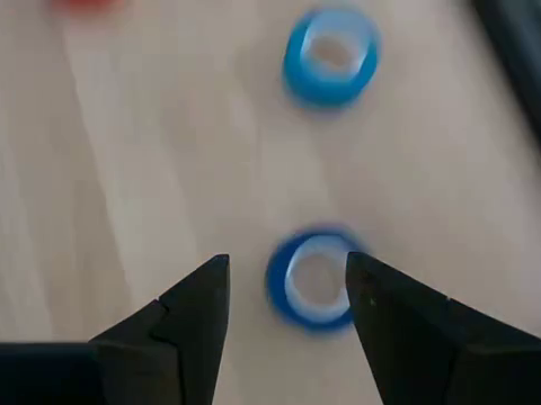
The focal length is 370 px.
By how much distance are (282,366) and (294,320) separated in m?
0.037

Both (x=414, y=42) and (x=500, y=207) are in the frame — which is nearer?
(x=500, y=207)

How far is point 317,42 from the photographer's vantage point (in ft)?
0.811

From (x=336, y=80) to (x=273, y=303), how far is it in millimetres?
146

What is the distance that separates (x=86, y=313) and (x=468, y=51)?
328mm

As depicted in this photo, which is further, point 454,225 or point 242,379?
point 454,225

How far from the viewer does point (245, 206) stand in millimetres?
237

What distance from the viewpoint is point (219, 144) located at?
0.244 meters

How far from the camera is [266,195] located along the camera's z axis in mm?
240

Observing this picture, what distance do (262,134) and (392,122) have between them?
0.311 ft

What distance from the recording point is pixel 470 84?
281 millimetres

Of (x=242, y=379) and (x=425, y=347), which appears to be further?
(x=242, y=379)

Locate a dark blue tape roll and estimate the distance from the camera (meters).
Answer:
(315, 280), 0.231 meters

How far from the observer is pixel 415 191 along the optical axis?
25.5 centimetres

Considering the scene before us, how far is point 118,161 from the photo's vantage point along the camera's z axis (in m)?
0.232

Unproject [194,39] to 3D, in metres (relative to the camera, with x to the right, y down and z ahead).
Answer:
(-0.055, -0.117, 0.260)

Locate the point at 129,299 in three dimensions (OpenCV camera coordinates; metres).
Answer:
(-0.085, 0.058, 0.213)

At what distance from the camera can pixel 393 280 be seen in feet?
0.281
